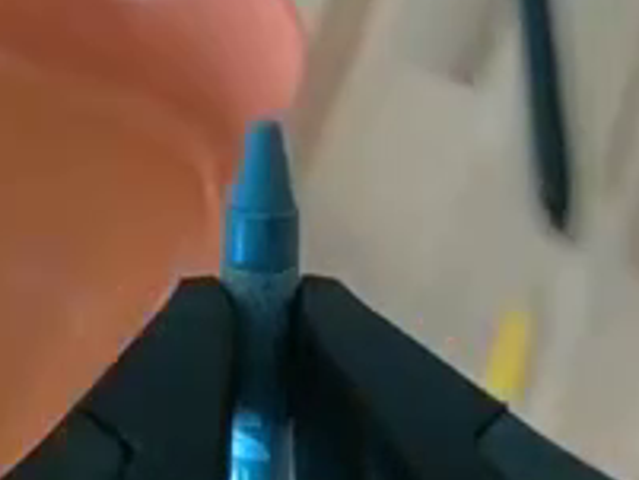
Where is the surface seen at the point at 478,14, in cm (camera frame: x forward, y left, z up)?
(35.1, -5.2, 7.6)

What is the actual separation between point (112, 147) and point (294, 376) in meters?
0.230

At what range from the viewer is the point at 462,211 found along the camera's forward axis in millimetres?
321

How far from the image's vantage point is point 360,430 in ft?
0.247

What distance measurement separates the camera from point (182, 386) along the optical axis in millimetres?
79

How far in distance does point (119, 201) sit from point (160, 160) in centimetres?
1.9

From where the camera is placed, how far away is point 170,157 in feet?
1.027

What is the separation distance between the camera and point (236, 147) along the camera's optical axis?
30.5 centimetres

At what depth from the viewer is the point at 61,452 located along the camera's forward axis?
2.65 inches

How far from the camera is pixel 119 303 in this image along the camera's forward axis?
0.960ft

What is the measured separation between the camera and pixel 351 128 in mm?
329

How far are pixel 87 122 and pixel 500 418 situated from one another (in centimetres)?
25.6

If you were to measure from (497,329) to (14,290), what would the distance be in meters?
0.139

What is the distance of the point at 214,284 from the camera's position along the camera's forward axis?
0.340ft

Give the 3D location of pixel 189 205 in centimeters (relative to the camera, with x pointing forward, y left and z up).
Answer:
(30.8, 4.0, 1.1)

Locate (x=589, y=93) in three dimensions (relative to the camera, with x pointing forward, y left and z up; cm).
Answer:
(34.2, -8.5, 4.8)
